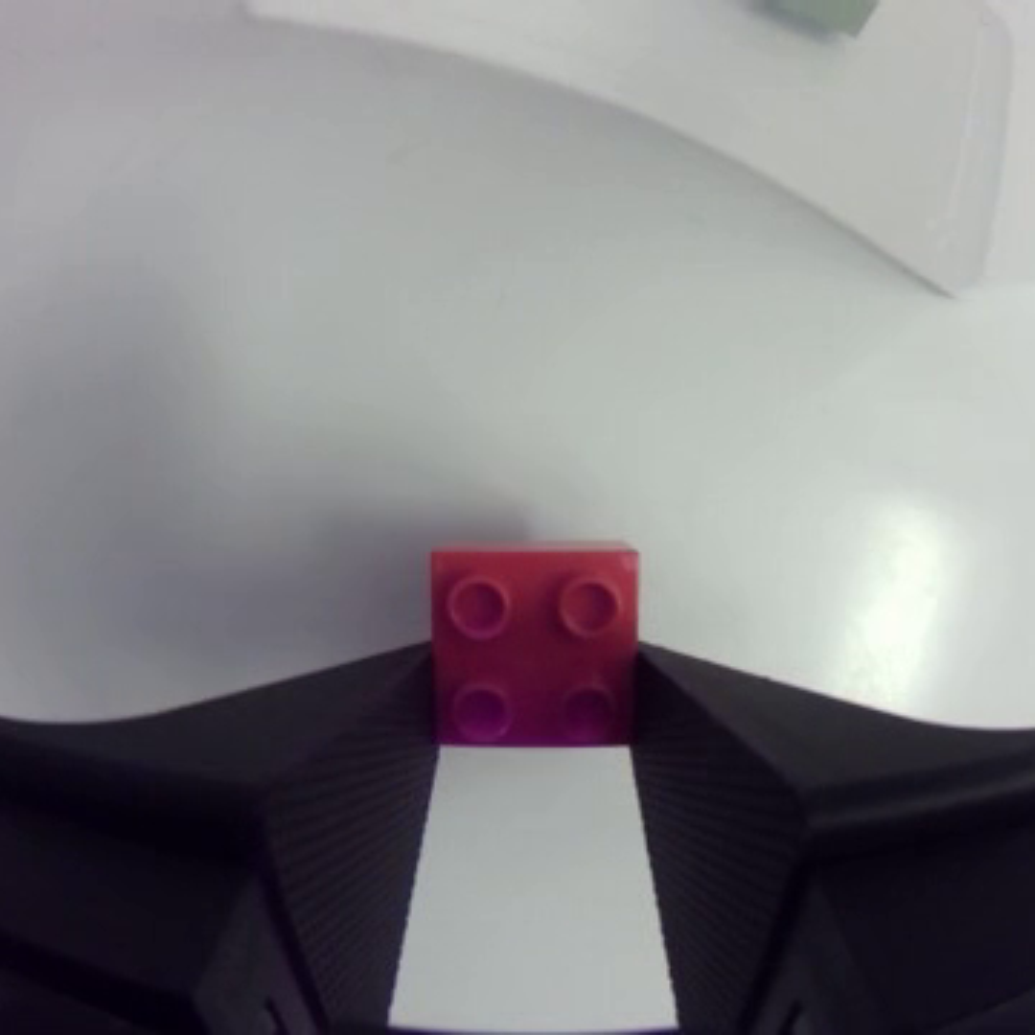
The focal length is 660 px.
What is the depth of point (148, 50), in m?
0.147
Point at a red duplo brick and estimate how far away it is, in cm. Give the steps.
Position in the image: (539, 645)
Endpoints: (432, 645), (636, 645)
Apparent span = 636 - 432 = 204 px
Real span ≈ 3.1 cm
Depth = focal length × real span / apparent span = 660 × 3.1 / 204 = 10.0 cm
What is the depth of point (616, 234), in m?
0.142
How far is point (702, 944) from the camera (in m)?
0.070
